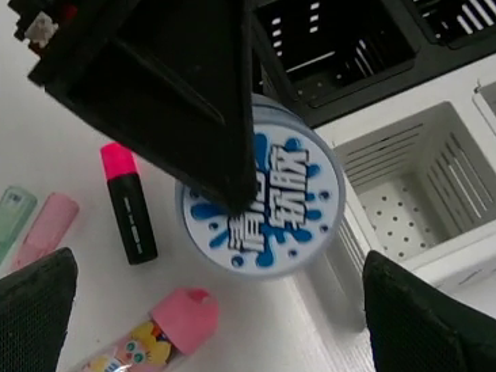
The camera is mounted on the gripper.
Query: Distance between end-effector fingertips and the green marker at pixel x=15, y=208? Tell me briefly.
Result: I'd put it at 0.341 metres.
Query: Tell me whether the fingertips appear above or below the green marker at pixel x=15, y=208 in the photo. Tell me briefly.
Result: In the photo, the fingertips are below the green marker at pixel x=15, y=208.
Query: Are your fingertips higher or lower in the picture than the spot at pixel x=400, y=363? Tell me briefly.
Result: In the picture, the fingertips appear higher than the spot at pixel x=400, y=363.
